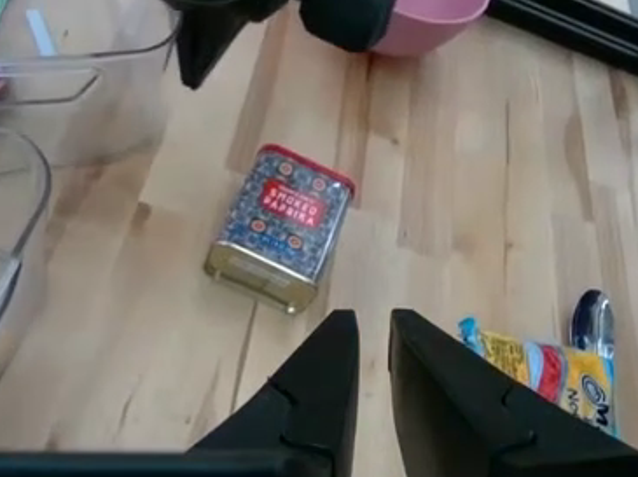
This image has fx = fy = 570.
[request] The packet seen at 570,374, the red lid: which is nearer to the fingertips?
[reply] the red lid
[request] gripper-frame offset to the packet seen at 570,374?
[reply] right 5.6 inches / down 5.8 inches / forward 8.0 inches
